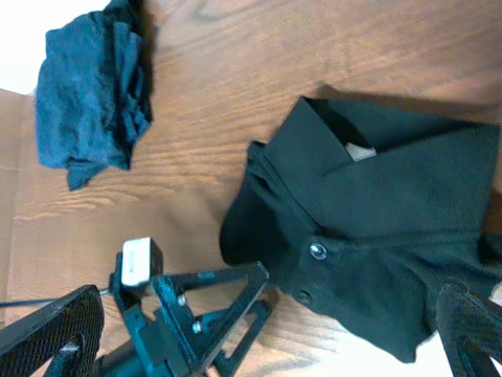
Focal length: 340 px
Find the depth of the black cloth near (385, 213). (Unit: cm) Use a full sentence.
Answer: From where the picture was taken, the black cloth near (385, 213) is about 22.9 cm away.
Does the black cloth near (385, 213) appear on the right-hand side relative to the gripper? Yes or no?
Answer: yes
